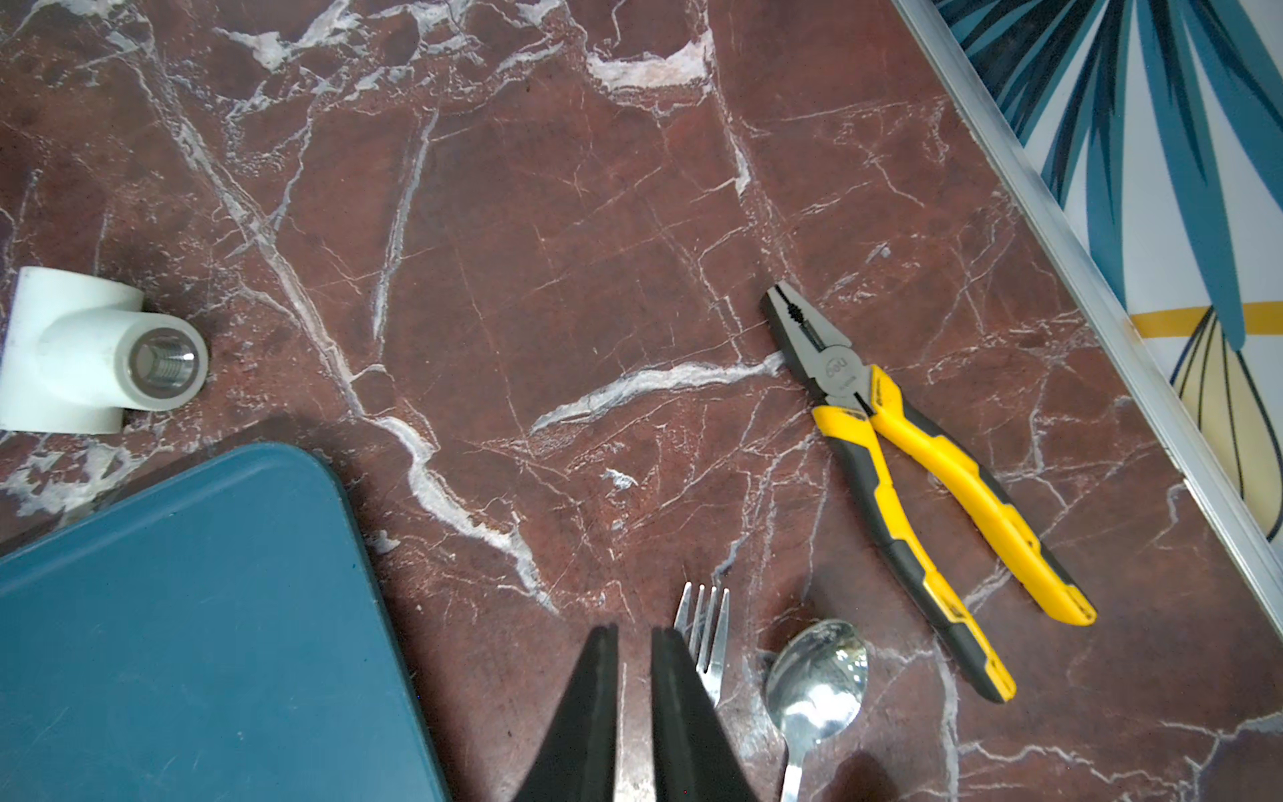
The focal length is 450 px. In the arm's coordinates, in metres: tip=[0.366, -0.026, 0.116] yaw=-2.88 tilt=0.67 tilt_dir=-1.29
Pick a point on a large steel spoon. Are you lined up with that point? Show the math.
Large steel spoon: pixel (817, 680)
Where the gripper would land if lowered vertically: (636, 571)
Gap right in the picture ≈ 0.069 m
Gap up in the picture ≈ -0.033 m
Picture right, in the arm's axes = (cos(yaw), sin(yaw)) = (cos(-2.88), sin(-2.88)) = (-0.966, -0.259)
Picture up, in the arm's axes = (-sin(yaw), cos(yaw)) = (0.259, -0.966)
Move = gap right × picture right + gap up × picture up = 0.069 × (-0.966, -0.259) + (-0.033) × (0.259, -0.966) = (-0.075, 0.014) m
New position = tip + move = (0.366, -0.026) + (-0.075, 0.014) = (0.291, -0.012) m
Distance to move = √((-0.075)² + 0.014²) = 0.076 m
Lined up (within 0.02 m)? 0.076 ≥ 0.02, so no
